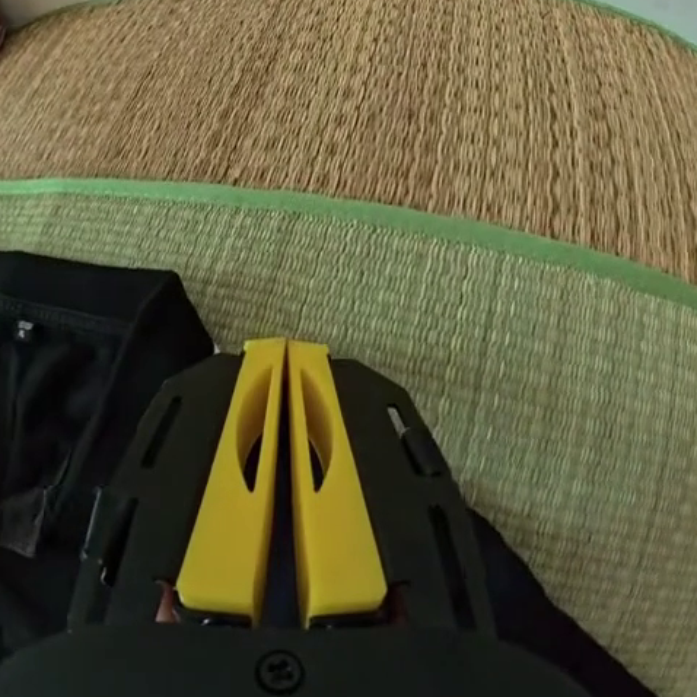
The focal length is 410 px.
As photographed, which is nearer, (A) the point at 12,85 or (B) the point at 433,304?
(B) the point at 433,304

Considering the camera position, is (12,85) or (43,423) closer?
(43,423)

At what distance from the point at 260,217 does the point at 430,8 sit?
9.15 inches

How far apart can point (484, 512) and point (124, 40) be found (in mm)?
468

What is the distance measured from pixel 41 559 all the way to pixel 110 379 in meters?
0.123

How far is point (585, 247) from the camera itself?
0.209 m

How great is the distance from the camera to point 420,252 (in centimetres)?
21.5

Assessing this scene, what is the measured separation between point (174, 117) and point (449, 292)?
22.6cm

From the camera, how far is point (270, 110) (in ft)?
0.800

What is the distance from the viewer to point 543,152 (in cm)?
22.5

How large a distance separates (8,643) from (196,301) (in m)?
0.268

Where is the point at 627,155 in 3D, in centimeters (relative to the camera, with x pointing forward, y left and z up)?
(22.2, -18.9, 12.5)

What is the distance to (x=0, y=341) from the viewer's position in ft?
0.689

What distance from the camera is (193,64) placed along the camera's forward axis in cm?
26.2

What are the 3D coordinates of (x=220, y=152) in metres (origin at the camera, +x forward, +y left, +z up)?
(0.239, 0.079, 0.128)

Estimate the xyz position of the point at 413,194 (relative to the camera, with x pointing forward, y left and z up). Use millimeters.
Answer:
(225, -39, 87)

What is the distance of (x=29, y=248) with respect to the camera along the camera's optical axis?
0.234 m

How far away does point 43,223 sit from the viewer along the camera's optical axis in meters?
0.237

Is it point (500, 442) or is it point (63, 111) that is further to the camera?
point (63, 111)

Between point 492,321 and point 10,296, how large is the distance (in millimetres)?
302

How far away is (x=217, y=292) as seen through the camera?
21.7 centimetres
